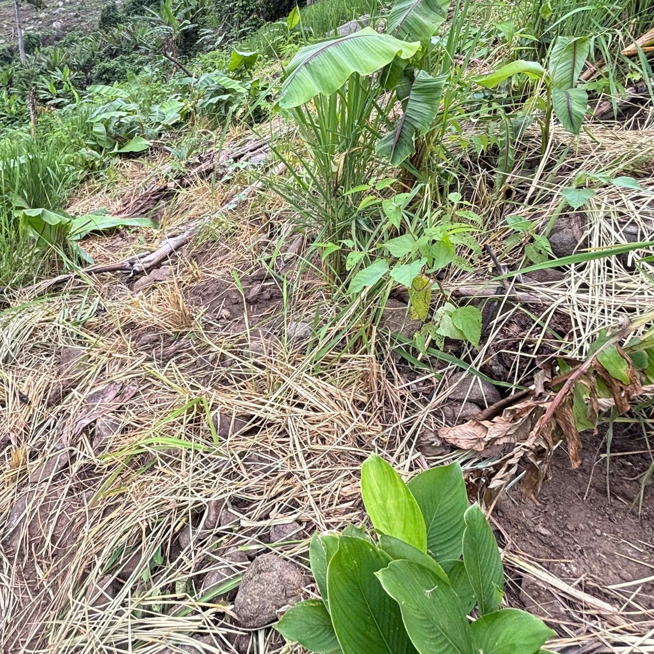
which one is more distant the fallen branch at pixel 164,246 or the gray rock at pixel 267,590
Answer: The fallen branch
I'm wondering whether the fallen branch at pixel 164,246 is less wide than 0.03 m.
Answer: No
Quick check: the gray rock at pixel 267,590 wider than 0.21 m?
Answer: No
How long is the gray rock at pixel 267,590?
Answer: 0.18 m
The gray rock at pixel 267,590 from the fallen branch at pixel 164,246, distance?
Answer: 1.67 m
